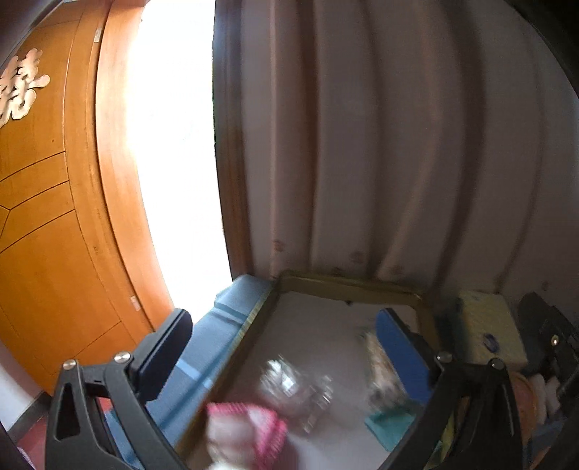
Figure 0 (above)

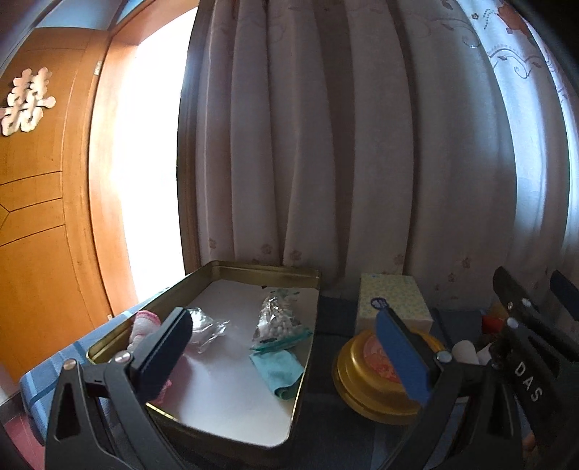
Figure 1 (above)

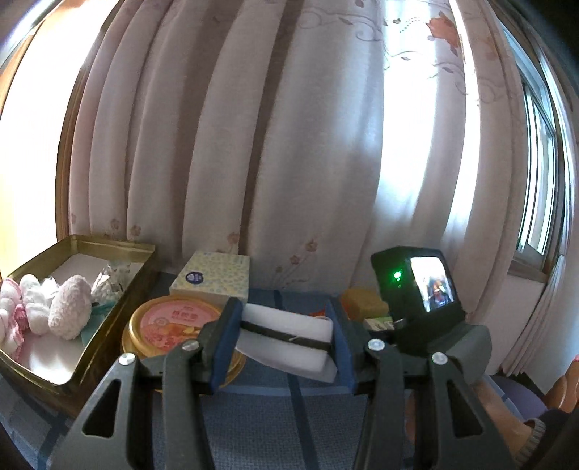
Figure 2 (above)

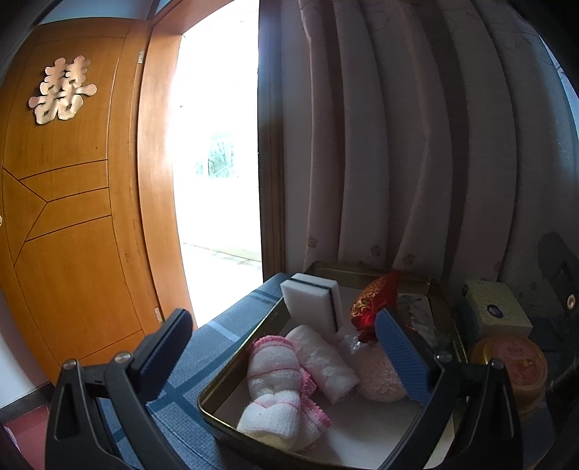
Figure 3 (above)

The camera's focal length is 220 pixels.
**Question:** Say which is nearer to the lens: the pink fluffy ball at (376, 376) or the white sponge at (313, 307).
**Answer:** pink fluffy ball

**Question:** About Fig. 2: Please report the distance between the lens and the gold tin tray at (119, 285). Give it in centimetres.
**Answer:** 20.7

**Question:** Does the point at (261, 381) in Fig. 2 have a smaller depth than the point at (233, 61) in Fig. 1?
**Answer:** yes

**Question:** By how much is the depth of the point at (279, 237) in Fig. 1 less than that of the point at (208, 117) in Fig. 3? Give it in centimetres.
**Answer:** 164.7

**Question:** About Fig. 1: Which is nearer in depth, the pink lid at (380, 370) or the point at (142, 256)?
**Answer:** pink lid at (380, 370)

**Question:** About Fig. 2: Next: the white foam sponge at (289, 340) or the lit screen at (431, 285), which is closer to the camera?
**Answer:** white foam sponge

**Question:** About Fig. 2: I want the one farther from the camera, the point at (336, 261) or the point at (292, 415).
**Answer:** point at (336, 261)

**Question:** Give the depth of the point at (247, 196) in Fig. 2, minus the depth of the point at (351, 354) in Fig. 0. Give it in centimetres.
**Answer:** 11.1

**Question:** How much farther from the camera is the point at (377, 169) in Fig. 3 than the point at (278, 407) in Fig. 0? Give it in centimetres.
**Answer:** 11.8

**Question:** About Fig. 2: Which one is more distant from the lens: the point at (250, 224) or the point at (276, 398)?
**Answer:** point at (250, 224)

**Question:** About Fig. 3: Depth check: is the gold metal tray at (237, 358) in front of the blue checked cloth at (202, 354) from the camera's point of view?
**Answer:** yes

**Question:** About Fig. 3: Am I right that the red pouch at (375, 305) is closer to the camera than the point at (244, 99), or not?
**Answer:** yes

